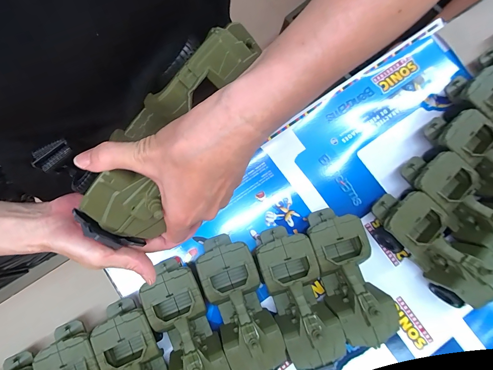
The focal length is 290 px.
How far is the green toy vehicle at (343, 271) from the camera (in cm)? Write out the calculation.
Opposite edges: (322, 209), (378, 347)
Real span ≈ 21.9 cm
Span in the image = √((378 - 322)² + (347 - 209)²) = 149 px
Distance = focal length · real span / span in the image = 290 · 21.9 / 149 = 42.6 cm
